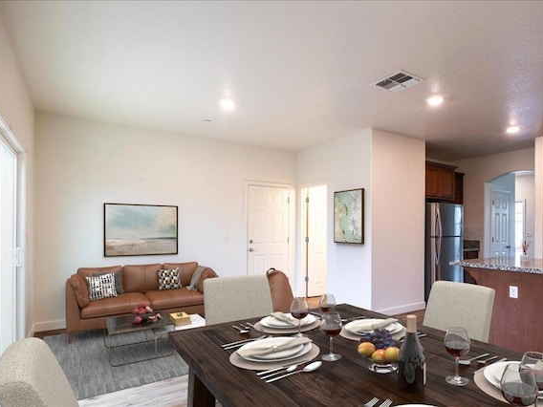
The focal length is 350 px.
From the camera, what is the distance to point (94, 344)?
380 cm

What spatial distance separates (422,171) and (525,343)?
295 cm

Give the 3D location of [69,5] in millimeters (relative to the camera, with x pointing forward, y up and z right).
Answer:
(2249, 1247, -1269)

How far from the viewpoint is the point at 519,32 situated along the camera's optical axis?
235cm

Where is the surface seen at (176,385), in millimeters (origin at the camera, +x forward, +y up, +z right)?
(2807, -1447, -752)

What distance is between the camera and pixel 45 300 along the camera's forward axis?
4.44 m

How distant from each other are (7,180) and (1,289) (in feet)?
3.44

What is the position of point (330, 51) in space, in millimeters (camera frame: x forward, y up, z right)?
(2689, 1180, 458)

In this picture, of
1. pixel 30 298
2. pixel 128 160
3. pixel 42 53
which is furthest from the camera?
pixel 128 160

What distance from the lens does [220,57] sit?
2.85 metres

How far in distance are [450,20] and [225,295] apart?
2270 millimetres

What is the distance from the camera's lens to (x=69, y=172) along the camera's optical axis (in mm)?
4646

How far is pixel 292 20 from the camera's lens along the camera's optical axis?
2.30m

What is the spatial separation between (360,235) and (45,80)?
4.08 m

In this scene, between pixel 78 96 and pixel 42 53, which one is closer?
pixel 42 53

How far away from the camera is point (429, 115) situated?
13.7 ft

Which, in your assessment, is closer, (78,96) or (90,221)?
(78,96)

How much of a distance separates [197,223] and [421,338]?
4.35 m

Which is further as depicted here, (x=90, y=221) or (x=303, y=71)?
(x=90, y=221)

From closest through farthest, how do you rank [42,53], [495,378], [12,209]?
[495,378]
[42,53]
[12,209]

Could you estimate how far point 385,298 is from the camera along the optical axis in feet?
16.1

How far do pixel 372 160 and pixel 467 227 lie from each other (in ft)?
10.9

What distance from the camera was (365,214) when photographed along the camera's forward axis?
4.87 meters
